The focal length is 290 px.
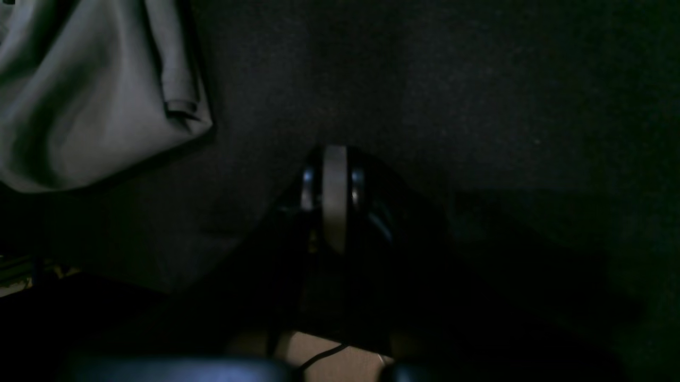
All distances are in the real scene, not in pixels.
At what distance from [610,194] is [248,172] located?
0.14 metres

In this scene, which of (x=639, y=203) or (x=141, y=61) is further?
(x=141, y=61)

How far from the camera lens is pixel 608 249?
8.8cm

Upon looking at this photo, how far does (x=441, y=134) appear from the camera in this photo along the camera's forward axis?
10.3cm

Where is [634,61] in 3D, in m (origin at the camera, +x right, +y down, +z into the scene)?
(0.079, -0.035, 0.077)

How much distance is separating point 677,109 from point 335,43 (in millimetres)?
105

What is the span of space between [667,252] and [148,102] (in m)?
0.20

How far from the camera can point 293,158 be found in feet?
0.44

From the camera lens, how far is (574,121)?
86 millimetres

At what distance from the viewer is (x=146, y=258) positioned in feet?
0.69

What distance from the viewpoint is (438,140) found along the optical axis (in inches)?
4.09

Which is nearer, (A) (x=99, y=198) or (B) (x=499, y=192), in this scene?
(B) (x=499, y=192)

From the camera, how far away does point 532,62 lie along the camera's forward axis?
0.286 ft

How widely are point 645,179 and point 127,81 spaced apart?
0.20 metres

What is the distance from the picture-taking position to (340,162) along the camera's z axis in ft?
0.31

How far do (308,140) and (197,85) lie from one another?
66 mm

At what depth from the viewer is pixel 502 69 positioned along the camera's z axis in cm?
9.1

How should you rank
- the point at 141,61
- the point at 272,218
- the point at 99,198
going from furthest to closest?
the point at 99,198, the point at 141,61, the point at 272,218

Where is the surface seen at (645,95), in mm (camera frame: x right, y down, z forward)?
(82, -26, 77)

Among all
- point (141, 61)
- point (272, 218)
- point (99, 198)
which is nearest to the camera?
point (272, 218)

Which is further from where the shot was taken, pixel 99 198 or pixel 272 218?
pixel 99 198

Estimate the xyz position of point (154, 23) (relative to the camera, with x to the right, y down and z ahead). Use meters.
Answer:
(-0.087, -0.079, 0.135)

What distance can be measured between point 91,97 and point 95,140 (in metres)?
0.02
